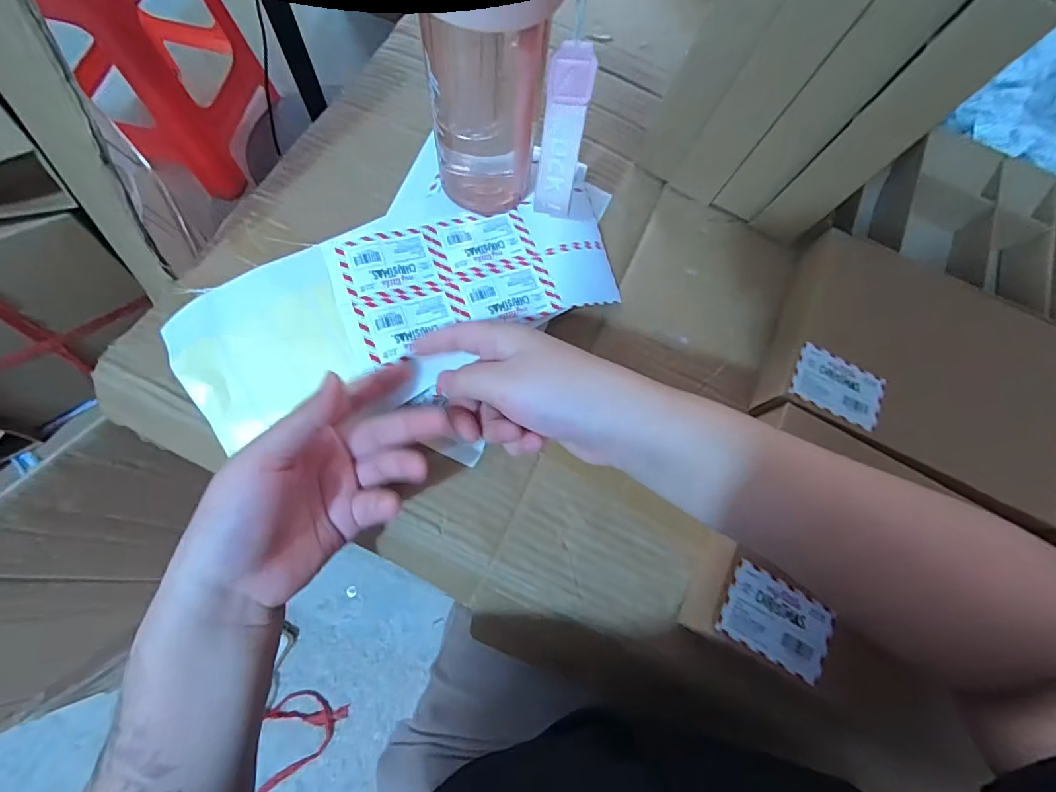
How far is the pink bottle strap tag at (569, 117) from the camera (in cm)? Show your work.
Edge pixels: (576, 39), (547, 213)
True size ≈ 11.0 cm
Size in the image = √((576 - 547)² + (213 - 39)²) = 176 px
Focal length ≈ 470 px
Distance = focal length × true size / size in the image = 470 × 11.0 / 176 = 29.4 cm
